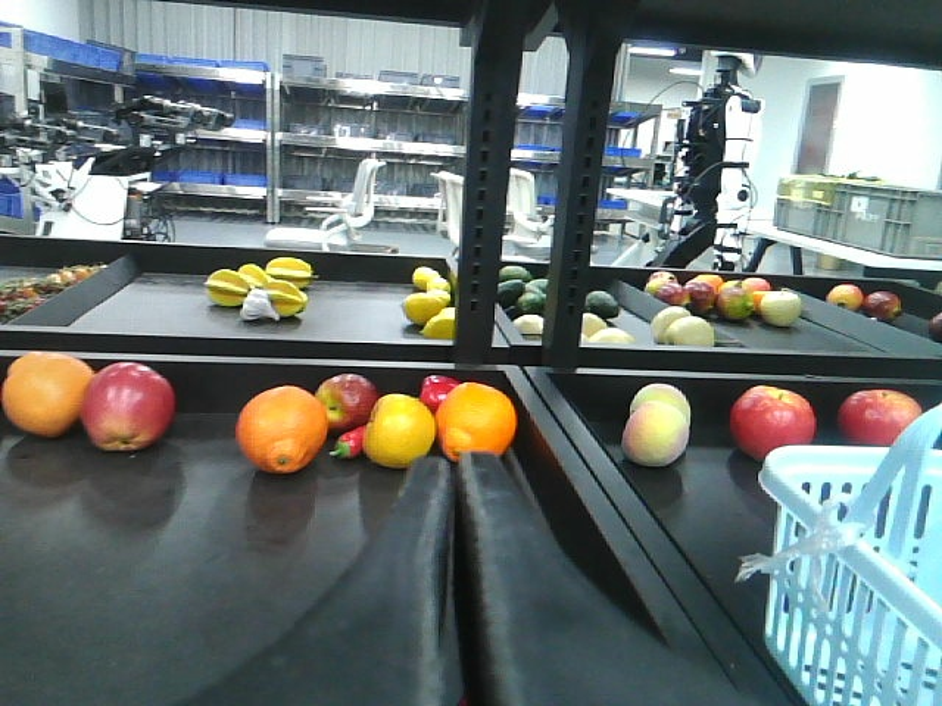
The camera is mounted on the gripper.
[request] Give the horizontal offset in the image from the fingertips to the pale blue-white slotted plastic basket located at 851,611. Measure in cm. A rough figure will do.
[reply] 24cm to the right
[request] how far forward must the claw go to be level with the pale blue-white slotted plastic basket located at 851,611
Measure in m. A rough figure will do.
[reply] 0.23m
